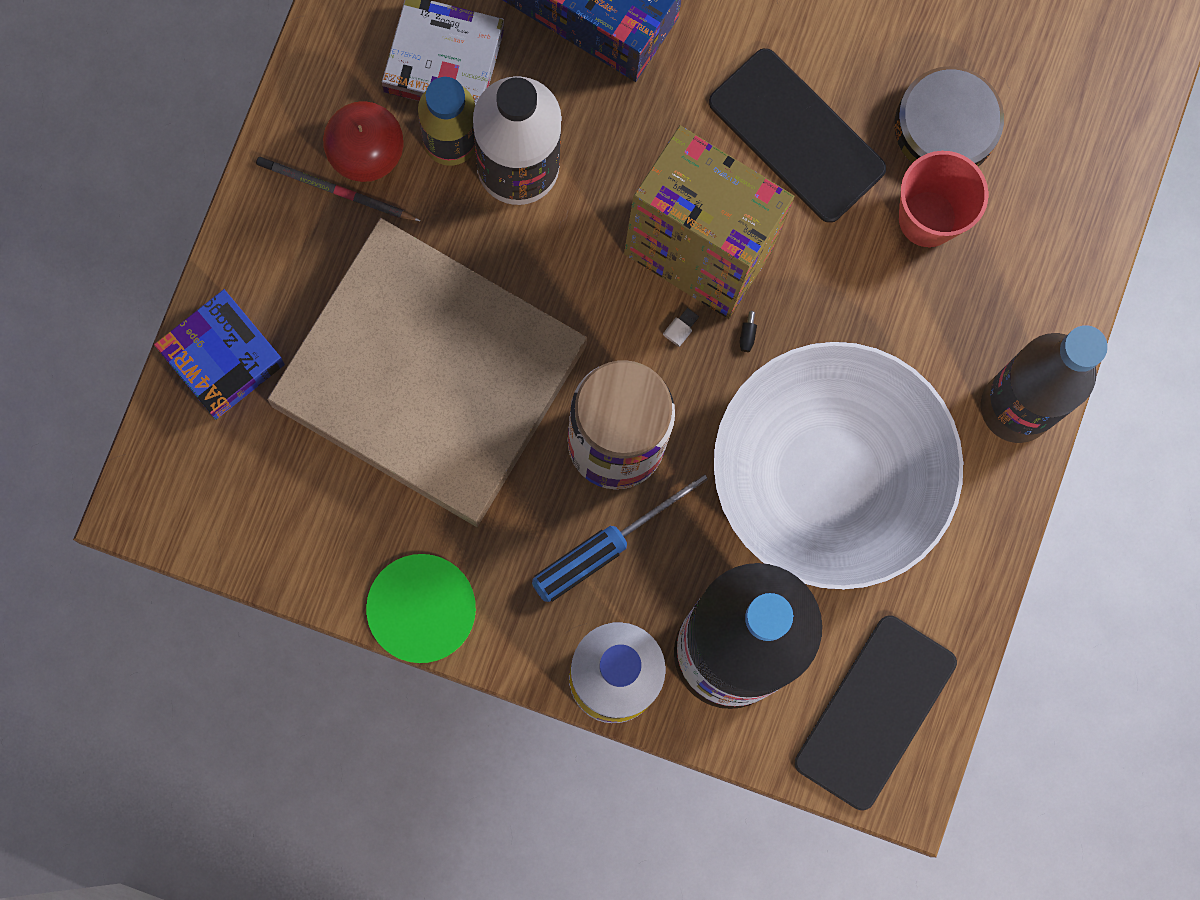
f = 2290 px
- please estimate depth for pixel (573, 736)
Give it in metres. Just the number.
= 2.70
- Please report the distance between the lens and the plug located at (748, 333). Give it in metres. Just the number.
= 1.83
- How far is it from pixel (267, 357) over to the plug located at (748, 333), in metres? Just the number.
= 0.38
- nearer the camera? pixel (327, 837) or the screwdriver located at (594, 553)
= screwdriver located at (594, 553)
- What distance is the coaster located at (421, 608) from the camera at, in metres? Just the number.
= 1.79
- Tell me the distance between the phone located at (875, 713) and the coaster located at (421, 608). Give it in metres. Just the number.
= 0.36
